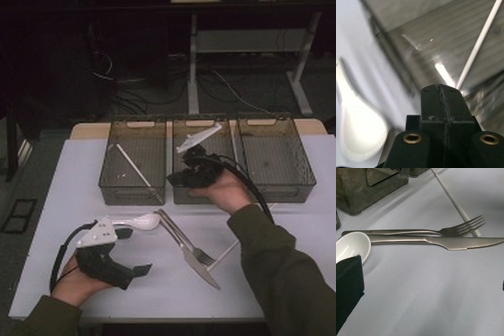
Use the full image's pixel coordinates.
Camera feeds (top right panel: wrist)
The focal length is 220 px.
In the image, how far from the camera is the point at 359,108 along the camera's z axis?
0.23 metres

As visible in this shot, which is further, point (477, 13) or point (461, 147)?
point (477, 13)

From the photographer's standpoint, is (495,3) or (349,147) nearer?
(349,147)

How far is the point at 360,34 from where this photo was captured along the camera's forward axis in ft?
0.93

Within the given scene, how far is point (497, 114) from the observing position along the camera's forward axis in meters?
0.21

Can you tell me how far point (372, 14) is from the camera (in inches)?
7.40

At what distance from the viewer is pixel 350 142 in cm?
21.1

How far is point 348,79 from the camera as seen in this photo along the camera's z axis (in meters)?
0.25

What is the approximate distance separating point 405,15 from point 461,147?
22.3 cm

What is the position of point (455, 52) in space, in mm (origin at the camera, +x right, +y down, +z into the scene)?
(39, -35, 251)

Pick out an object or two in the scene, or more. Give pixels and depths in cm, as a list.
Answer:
- white stick (485, 30): 26.3 cm

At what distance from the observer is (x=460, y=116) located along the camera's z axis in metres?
0.08

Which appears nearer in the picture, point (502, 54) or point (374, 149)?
point (374, 149)

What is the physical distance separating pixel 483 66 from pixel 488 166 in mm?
189

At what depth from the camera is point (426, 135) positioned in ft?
0.24

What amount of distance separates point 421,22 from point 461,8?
0.177 ft

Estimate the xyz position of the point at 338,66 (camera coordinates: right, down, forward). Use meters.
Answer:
(-0.094, -0.021, 0.255)

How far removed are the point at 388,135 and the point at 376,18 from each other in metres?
0.11
